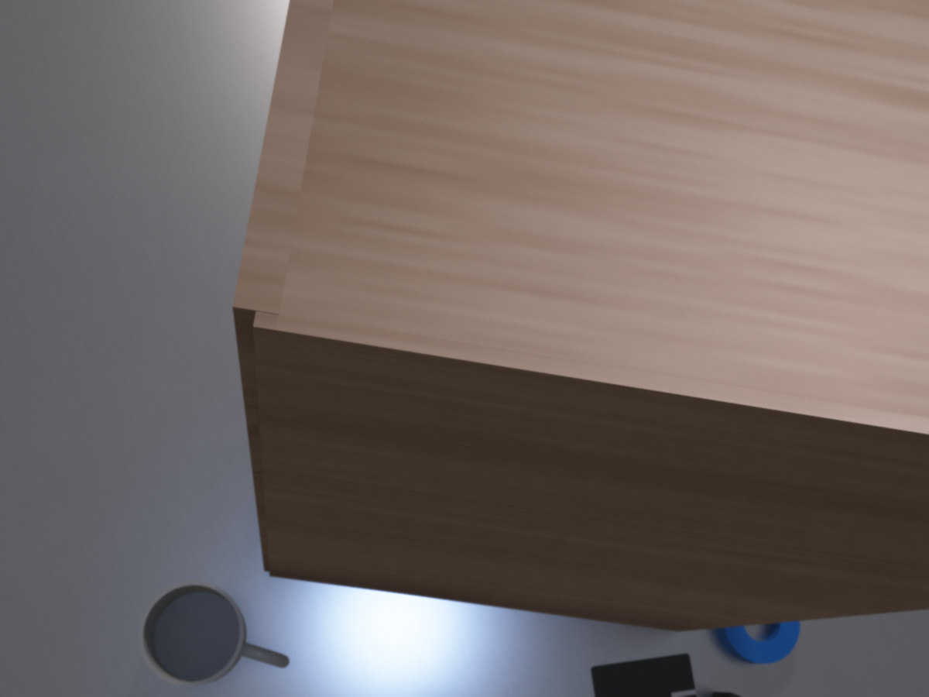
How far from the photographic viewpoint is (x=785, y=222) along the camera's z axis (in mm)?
280

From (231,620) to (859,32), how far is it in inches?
29.58

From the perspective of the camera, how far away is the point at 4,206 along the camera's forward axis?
989 mm

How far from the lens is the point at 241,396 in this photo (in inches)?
38.51

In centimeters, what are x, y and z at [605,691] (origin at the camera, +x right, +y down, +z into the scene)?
(11.5, 28.2, 96.0)

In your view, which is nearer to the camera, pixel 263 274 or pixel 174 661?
pixel 263 274

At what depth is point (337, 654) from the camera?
93.6 cm

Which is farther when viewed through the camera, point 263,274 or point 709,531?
point 709,531

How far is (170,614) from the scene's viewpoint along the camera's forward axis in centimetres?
92.1

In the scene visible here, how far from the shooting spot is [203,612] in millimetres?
925

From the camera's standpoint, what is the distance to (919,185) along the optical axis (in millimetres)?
288

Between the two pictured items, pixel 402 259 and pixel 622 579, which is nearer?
pixel 402 259

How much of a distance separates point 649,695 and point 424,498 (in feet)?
1.915

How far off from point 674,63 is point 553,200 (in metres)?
0.049

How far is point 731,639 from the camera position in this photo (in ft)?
3.181

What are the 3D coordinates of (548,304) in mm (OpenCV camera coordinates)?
(19, -10, 265)

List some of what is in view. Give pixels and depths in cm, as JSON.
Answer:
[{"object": "mug", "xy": [197, 635], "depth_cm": 92.0}]

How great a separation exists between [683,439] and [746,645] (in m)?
0.722
